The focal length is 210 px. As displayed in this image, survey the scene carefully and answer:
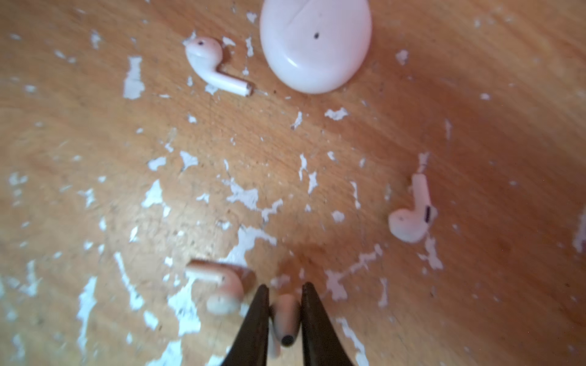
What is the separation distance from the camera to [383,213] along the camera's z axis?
110mm

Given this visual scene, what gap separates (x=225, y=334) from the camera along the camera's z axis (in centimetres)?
10.8

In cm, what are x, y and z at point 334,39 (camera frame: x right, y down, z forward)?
(2.0, -5.3, 8.4)

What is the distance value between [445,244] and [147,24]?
18.8 centimetres

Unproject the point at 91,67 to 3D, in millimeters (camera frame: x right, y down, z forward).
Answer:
(-95, -50, 100)

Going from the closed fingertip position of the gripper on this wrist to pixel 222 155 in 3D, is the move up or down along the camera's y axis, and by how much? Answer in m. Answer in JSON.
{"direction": "up", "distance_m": 0.061}

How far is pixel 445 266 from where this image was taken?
11.3 centimetres

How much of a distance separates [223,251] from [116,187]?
0.061 metres

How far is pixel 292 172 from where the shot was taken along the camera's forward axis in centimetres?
10.7

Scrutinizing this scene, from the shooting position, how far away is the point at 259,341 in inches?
2.52

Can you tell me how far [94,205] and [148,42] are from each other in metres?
0.080

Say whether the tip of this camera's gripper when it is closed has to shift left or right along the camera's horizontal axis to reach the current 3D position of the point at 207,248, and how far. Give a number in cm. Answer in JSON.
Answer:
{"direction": "left", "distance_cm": 3.9}

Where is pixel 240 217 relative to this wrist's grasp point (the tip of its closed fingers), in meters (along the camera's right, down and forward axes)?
(-0.022, -0.031, 0.012)

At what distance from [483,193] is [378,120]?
0.071 m

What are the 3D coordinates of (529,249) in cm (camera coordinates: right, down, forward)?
(13.8, 3.9, 11.6)

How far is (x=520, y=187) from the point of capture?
0.114m

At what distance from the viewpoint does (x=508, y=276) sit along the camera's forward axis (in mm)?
116

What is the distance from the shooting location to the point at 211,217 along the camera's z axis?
0.345 ft

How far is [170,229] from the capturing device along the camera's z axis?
10.4 cm

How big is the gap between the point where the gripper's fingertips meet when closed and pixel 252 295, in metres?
0.023

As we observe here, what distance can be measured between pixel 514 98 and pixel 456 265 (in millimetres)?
91

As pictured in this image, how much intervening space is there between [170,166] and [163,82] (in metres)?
0.039
